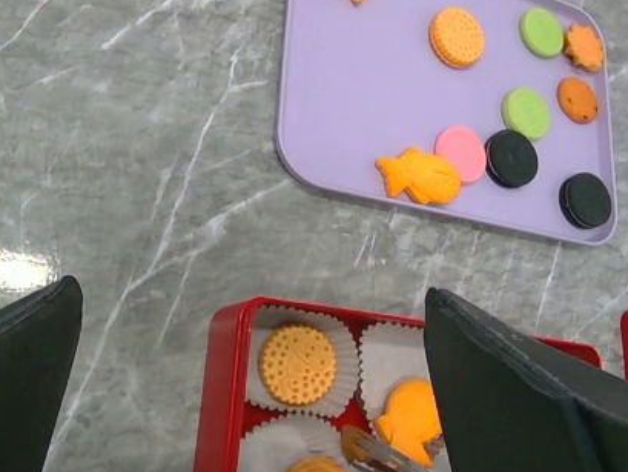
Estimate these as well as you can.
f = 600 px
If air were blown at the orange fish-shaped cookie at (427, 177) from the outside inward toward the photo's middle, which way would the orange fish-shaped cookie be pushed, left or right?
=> left
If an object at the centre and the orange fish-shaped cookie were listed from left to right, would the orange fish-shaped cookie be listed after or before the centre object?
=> after
